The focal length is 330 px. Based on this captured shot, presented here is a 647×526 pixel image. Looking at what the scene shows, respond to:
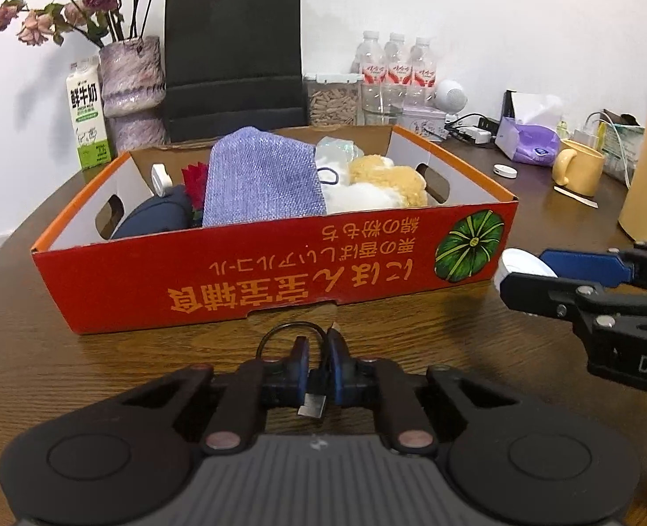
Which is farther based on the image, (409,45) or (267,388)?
(409,45)

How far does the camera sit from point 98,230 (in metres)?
0.220

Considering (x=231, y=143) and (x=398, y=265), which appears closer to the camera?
(x=398, y=265)

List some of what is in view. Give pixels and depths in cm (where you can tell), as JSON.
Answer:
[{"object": "red cardboard box", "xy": [235, 277], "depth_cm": 17.9}, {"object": "black USB cable", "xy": [305, 324]}, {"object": "milk carton", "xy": [87, 113], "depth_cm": 47.4}, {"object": "yellow mug", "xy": [579, 171], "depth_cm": 41.1}, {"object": "black paper bag", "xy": [235, 56], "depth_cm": 48.2}, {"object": "purple cloth pouch", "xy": [262, 180], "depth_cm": 21.8}]

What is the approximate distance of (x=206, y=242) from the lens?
6.35 inches

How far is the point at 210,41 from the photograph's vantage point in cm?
45.7

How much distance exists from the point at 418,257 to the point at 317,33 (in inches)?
23.71

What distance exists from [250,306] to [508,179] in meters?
0.447

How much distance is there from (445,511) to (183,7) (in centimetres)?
66.9

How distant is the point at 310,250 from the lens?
180 millimetres

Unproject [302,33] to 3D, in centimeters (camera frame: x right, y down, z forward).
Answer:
(-4.2, -47.5, 56.1)

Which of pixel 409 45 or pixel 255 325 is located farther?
pixel 409 45

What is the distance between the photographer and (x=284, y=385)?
9.0 centimetres

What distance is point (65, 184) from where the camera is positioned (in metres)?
0.463

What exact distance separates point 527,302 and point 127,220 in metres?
0.276

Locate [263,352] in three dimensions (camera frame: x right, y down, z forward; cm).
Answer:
(-3.5, 5.1, 18.3)

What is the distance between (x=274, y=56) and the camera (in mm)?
491

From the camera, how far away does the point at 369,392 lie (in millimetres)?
92
